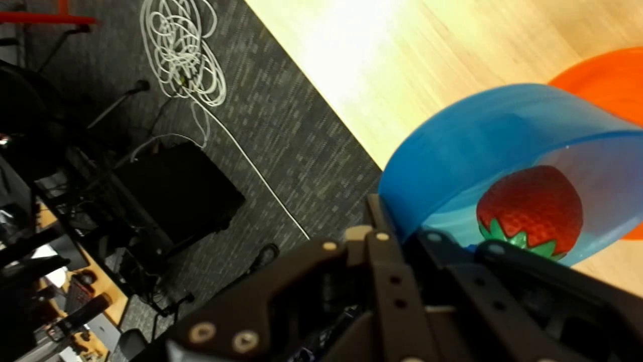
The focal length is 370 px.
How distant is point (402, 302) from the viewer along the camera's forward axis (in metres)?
0.088

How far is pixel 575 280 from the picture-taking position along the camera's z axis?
104 mm

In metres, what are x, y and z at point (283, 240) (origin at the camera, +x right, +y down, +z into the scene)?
(-0.230, 0.352, 2.193)

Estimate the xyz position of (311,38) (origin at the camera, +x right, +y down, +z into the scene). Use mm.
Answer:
(-11, -141, 364)

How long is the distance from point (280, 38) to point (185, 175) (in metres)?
1.958

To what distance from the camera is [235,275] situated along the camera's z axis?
261.1 centimetres

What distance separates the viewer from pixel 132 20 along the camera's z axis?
214.5 cm

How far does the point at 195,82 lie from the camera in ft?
6.788

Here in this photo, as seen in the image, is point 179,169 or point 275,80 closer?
point 275,80

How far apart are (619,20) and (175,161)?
223.3cm

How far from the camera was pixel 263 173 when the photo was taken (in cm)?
205.1

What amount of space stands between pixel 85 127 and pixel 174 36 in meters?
1.152

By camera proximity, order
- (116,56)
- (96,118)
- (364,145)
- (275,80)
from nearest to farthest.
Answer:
(364,145)
(275,80)
(116,56)
(96,118)

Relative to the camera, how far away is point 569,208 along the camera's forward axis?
16.3 centimetres

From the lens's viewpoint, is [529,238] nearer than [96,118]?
Yes

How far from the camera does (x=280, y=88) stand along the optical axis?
1764mm

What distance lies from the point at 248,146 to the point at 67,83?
1.783 metres
